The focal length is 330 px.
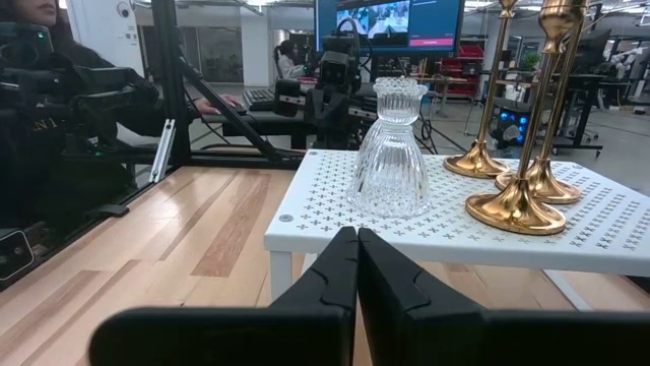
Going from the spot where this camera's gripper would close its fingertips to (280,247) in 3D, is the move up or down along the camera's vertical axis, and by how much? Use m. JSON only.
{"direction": "down", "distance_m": 0.021}

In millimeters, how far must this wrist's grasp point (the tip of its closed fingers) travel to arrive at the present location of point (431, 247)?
112

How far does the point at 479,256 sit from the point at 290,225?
0.121 metres

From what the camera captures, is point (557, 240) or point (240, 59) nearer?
point (557, 240)

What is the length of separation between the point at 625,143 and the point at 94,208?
18.543 ft

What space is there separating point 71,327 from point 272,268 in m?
0.236

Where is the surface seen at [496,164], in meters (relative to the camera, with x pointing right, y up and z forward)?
(0.176, 0.023, 0.342)

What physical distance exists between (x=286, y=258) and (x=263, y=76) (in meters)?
3.716

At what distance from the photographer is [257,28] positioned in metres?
3.499

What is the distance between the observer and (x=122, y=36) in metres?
2.238

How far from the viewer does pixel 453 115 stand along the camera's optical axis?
479.4cm

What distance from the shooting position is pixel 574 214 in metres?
0.256

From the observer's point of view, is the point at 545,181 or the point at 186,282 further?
the point at 186,282

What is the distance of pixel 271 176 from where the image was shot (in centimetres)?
71.5

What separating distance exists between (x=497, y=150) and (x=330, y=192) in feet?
11.977

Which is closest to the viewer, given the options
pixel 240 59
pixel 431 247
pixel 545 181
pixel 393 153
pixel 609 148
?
pixel 431 247

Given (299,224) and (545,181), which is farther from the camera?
(545,181)

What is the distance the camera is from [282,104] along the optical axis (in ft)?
1.962

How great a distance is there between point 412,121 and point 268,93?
3.539 feet

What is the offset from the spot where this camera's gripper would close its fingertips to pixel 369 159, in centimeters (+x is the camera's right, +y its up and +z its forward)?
(2.2, 3.9, 13.9)

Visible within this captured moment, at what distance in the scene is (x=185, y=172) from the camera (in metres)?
0.717

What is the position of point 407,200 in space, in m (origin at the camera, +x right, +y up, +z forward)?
(0.060, -0.011, 0.244)

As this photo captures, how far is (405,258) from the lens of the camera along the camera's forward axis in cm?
8.0

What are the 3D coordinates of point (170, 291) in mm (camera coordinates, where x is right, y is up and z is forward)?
(-169, -114, 360)

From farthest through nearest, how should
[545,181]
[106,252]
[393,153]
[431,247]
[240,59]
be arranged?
[240,59] > [106,252] > [545,181] > [393,153] > [431,247]

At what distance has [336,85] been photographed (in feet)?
1.851

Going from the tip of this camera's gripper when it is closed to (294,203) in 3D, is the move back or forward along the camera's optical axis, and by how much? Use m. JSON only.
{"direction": "forward", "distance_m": 0.147}
